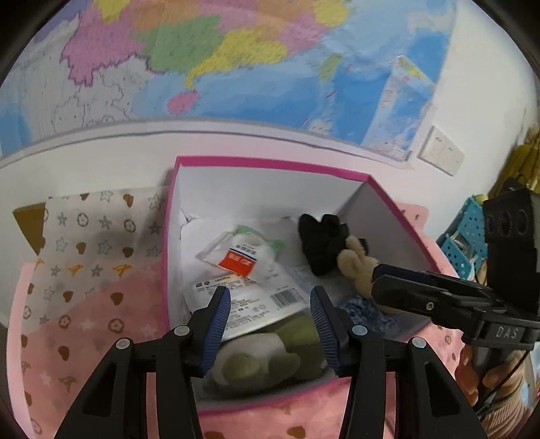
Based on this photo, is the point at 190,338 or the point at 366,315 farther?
the point at 366,315

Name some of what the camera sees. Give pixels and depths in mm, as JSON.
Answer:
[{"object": "larger pack", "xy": [249, 304], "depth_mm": 197}, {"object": "map", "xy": [236, 60], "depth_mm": 168}, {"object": "box", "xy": [270, 162], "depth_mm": 247}, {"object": "packet", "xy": [236, 256], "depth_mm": 243}, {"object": "blanket", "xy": [101, 320], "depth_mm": 159}]

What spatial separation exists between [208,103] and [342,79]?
0.176 m

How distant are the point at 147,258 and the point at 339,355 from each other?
10.03 inches

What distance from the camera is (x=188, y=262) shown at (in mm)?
238

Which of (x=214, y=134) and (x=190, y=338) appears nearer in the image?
(x=190, y=338)

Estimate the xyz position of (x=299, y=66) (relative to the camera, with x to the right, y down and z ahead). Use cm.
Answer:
(3.5, -20.5, 18.7)

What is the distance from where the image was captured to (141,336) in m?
0.168

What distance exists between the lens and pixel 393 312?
0.230 metres

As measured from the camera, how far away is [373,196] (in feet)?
0.989

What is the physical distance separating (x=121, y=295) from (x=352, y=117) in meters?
0.389

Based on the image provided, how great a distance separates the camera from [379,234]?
0.295 metres

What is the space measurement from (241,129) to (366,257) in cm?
22.6

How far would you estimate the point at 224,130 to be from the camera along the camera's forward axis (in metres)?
0.230

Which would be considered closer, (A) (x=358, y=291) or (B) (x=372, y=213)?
(A) (x=358, y=291)

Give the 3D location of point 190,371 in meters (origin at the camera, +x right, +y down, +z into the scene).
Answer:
(-0.029, 0.049, 0.061)

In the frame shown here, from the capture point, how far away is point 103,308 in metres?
0.170

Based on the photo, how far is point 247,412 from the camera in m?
0.144
